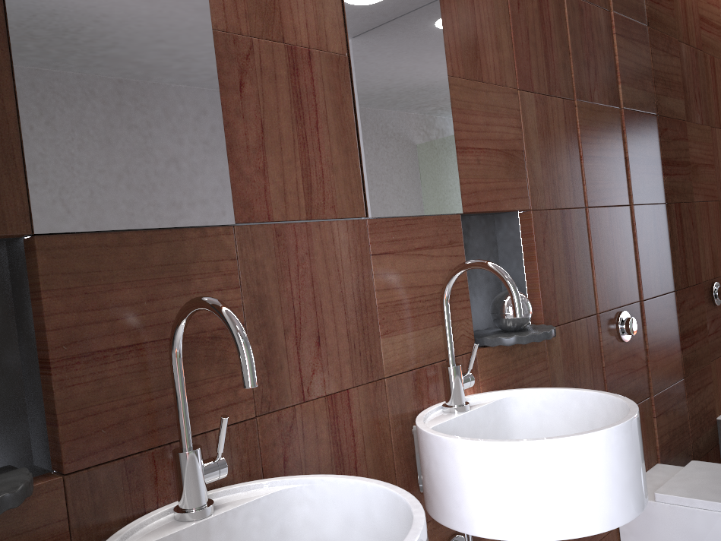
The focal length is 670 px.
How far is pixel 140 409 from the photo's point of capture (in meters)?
0.96

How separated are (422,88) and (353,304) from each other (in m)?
0.52

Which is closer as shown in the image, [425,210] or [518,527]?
[518,527]

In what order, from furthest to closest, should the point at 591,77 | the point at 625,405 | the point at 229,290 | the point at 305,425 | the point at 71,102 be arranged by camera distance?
the point at 591,77
the point at 625,405
the point at 305,425
the point at 229,290
the point at 71,102

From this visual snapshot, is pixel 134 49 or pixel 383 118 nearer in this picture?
pixel 134 49

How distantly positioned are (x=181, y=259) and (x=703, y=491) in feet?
5.37

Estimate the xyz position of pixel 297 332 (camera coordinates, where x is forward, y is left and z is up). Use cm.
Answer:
(118, 11, -11)

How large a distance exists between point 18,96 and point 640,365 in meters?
1.96

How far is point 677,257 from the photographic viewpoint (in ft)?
7.96

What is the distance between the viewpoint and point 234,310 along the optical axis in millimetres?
1088

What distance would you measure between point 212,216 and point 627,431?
0.78 metres

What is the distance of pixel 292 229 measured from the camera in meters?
1.19

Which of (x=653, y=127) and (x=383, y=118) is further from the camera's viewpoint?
(x=653, y=127)

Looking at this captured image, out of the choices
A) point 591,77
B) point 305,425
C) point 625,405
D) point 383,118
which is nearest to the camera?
point 305,425

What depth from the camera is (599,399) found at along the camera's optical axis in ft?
4.51

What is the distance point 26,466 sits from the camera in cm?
95

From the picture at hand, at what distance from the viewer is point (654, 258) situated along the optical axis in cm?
232

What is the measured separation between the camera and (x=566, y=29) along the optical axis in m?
1.99

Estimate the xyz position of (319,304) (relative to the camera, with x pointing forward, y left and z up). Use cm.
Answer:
(122, 7, -6)

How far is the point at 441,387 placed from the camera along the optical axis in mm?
1456

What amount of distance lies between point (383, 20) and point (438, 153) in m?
0.30

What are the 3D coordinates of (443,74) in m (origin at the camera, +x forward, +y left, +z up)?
(1.53, -0.19, 0.45)

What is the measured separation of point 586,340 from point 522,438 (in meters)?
0.57
